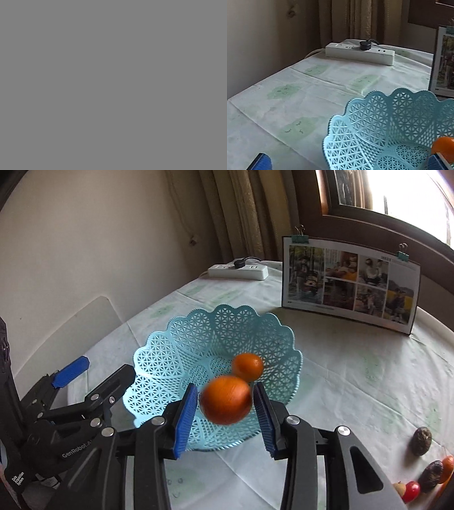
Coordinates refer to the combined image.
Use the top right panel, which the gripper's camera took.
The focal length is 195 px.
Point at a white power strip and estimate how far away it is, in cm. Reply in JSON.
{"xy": [359, 51], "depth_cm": 49.9}
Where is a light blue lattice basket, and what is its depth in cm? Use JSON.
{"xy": [349, 134], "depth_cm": 23.2}
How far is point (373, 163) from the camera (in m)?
0.230
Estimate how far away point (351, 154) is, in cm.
22.0
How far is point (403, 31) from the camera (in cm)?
83.7
